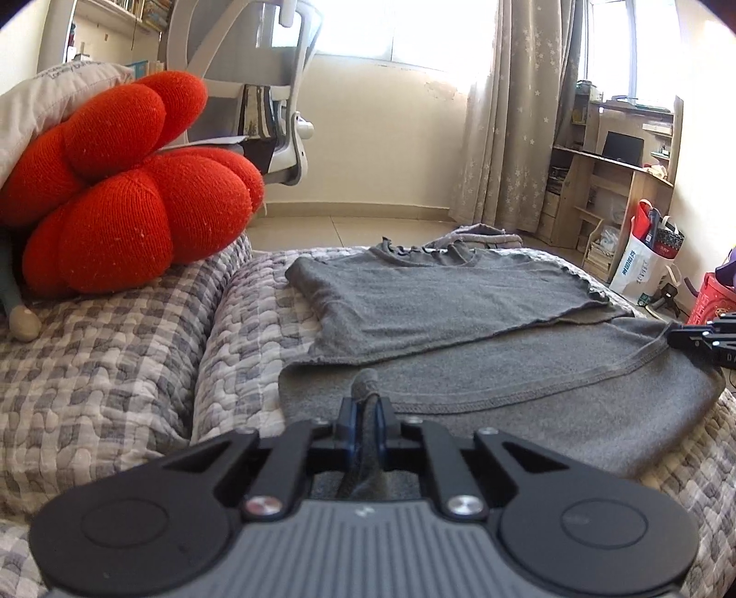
Q1. I want to know how far the spot at (256, 338) is from the camera. Answer in m. Roughly is fine.
A1. About 0.27 m

Q2. How far is the red flower cushion at (120, 193) from the spot at (244, 446), in m? Roughly is fine.
A2. About 0.32 m

Q3. Compute the norm of the vector from the spot at (212, 487) to the spot at (478, 191). Answer in m. Roughly is fine.
A3. About 2.23 m

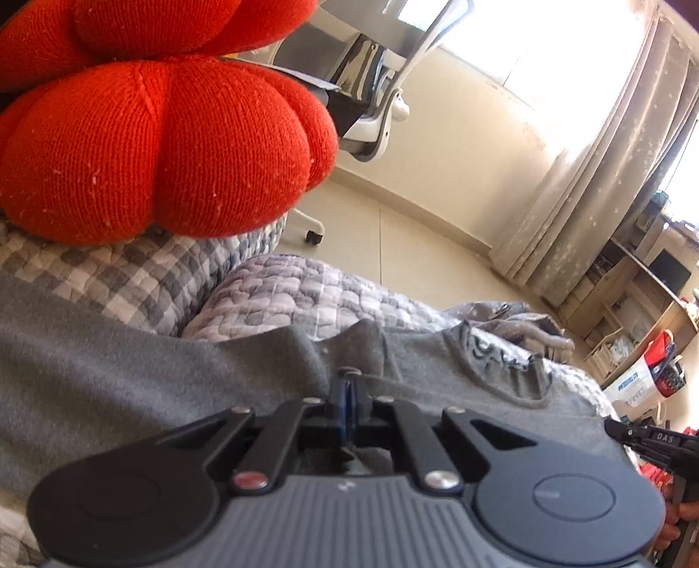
Q4. I want to know how far the red knitted cushion at (144, 144) is from the camera. Answer in m. Roughly is fine.
A4. About 0.14 m

Q5. How far is the spot at (622, 240) from the red knitted cushion at (144, 144), in m? Roughly is fine.
A5. About 2.70 m

Q6. Compute the norm of the vector from the spot at (576, 347) to the spot at (493, 397). Answer in m. Roughly is fine.
A6. About 2.10 m

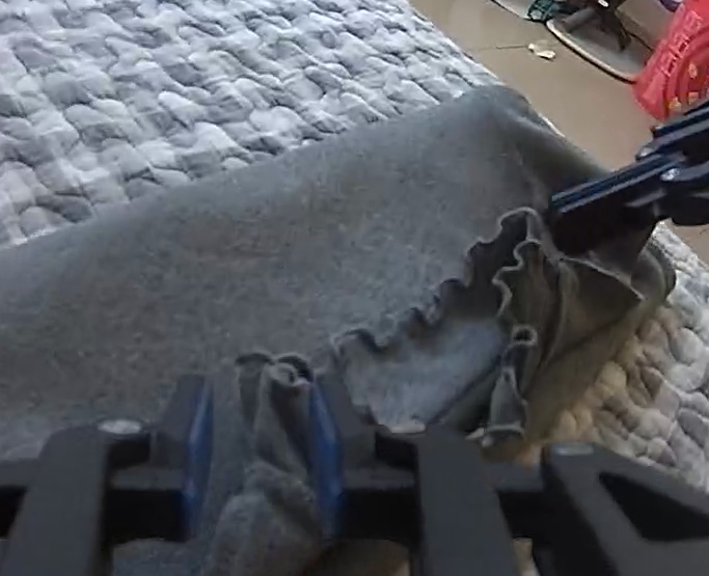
Q7. I want to know how far the grey fleece garment at (215, 266) is from the camera. Answer in m. Roughly is fine.
A7. About 0.25 m

Q8. How far is the grey fleece garment at (215, 266) from the spot at (557, 110), in m? Roughly is fine.
A8. About 1.42 m

Q9. Compute the norm of the vector from the spot at (31, 72) to the spot at (451, 541). Answer in m. Roughly is fine.
A9. About 0.31 m

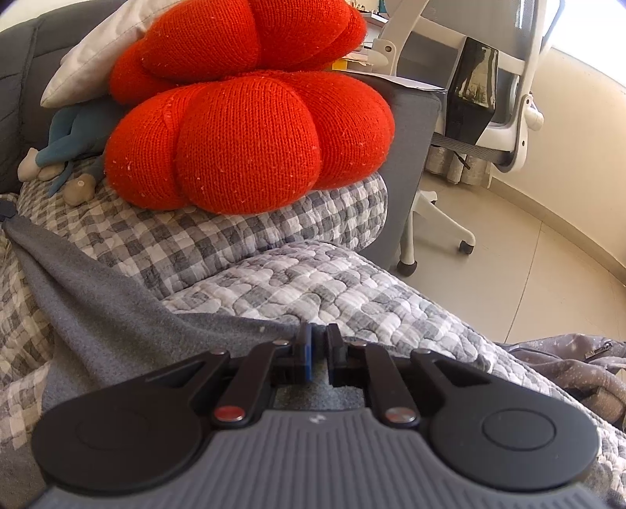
Q10. I want to know how far the spot at (466, 326) is from the camera. Answer in m. Roughly is fine.
A10. About 0.21 m

Q11. How far is the spot at (382, 414) from the spot at (466, 326), in m? Roughly is fine.
A11. About 0.19 m

Q12. Compute the norm of the vector from the checked quilt at (297, 281) to the white office chair at (489, 97). Answer in m. Roughly is fine.
A12. About 0.66 m

